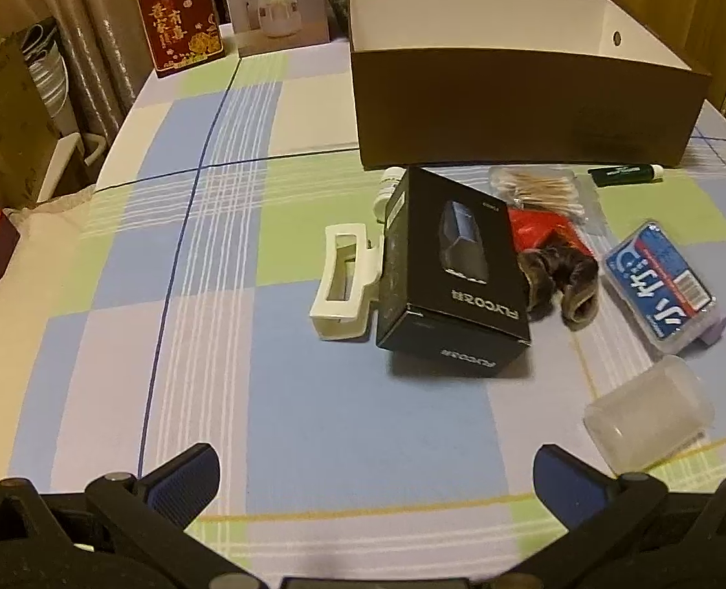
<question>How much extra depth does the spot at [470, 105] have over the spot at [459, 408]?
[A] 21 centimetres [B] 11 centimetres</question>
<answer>[B] 11 centimetres</answer>
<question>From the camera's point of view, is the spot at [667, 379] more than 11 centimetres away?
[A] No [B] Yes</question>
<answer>[B] Yes</answer>
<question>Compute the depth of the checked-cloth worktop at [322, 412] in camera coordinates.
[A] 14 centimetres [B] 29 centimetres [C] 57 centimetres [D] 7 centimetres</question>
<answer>[B] 29 centimetres</answer>
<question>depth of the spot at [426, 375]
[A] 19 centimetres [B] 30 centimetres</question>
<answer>[B] 30 centimetres</answer>
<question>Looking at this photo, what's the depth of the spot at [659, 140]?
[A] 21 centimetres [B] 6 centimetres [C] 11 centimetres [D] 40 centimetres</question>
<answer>[D] 40 centimetres</answer>
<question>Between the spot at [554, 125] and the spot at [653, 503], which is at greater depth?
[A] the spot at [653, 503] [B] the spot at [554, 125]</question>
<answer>[B] the spot at [554, 125]</answer>
